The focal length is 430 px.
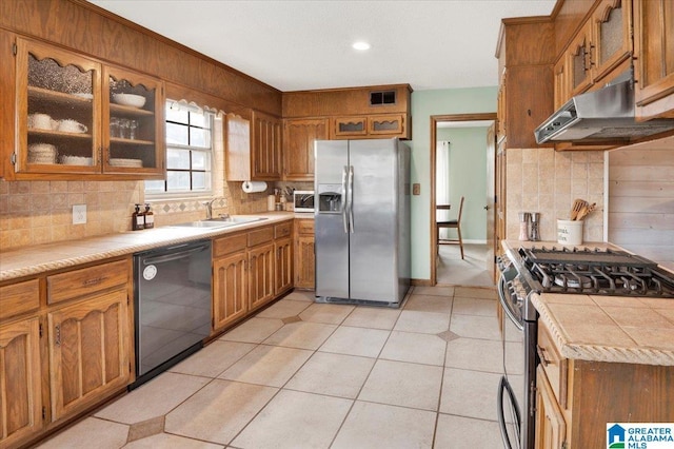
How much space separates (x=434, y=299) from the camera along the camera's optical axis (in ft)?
15.1

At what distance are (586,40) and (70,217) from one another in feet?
10.5

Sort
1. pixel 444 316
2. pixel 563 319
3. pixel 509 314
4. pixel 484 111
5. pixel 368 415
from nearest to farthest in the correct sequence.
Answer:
pixel 563 319 < pixel 509 314 < pixel 368 415 < pixel 444 316 < pixel 484 111

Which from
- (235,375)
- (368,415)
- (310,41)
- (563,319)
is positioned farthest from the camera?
(310,41)

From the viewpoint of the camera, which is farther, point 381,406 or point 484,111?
point 484,111

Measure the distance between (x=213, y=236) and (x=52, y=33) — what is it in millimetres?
1580

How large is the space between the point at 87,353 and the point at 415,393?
181 centimetres

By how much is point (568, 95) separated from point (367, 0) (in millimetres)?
1323

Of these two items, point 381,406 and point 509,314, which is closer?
point 509,314

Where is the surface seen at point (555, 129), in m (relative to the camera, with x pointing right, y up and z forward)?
(1.02, 0.45, 2.03)

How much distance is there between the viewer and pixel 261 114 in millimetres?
4727

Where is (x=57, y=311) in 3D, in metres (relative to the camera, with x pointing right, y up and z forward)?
(-1.35, -0.42, 2.09)

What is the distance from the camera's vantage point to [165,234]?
10.1ft

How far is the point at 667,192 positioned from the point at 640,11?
1524mm

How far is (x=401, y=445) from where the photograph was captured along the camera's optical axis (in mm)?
2039

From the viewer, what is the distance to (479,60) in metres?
3.88

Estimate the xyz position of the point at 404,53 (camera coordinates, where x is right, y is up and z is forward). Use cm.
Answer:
(58, 145, 367)

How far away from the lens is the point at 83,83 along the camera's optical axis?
8.49ft

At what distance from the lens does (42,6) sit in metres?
2.34

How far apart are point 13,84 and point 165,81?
1.19 metres

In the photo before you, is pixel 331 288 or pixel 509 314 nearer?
pixel 509 314

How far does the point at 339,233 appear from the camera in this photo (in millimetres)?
4414

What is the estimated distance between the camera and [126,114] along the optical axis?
2.94 metres
